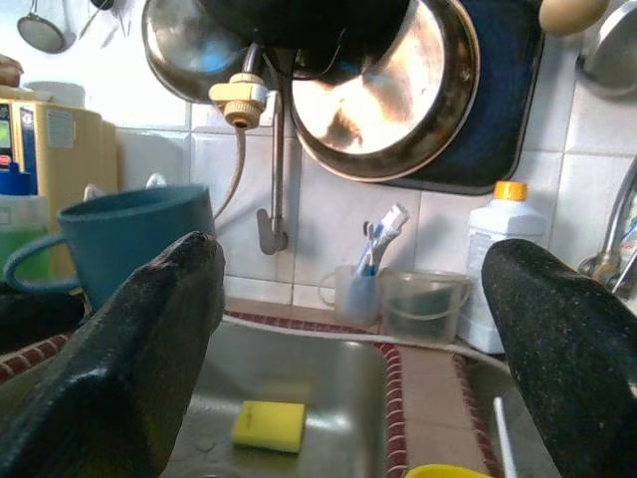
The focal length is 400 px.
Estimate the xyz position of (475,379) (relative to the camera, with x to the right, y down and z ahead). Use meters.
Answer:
(0.199, 0.188, 0.517)

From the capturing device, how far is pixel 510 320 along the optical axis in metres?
0.089

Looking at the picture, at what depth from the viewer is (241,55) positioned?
0.518m

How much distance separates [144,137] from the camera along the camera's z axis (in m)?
0.698

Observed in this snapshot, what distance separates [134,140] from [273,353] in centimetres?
43.8

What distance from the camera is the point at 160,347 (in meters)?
0.064

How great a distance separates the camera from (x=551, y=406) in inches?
2.89

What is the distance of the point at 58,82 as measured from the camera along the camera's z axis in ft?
2.327

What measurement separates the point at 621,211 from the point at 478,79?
0.269 m

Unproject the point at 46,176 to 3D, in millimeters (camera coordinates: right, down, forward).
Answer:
(-369, -77, 534)

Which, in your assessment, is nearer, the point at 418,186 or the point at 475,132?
the point at 475,132

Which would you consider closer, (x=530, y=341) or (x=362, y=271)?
(x=530, y=341)

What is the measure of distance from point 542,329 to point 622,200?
1.965 feet

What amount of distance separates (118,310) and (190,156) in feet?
2.188

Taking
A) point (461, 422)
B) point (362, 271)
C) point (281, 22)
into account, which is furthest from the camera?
point (362, 271)

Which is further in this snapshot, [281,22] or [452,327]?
[452,327]

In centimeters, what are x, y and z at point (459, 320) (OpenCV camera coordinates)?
(19.7, 12.3, 57.3)

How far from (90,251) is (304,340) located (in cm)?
42.0

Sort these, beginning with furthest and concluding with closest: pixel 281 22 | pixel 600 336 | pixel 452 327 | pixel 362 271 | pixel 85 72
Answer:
pixel 85 72 → pixel 362 271 → pixel 452 327 → pixel 281 22 → pixel 600 336

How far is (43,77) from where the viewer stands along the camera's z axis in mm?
712

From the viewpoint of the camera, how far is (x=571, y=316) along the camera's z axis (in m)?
0.068

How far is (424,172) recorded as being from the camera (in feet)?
1.908

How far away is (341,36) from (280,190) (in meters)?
0.241
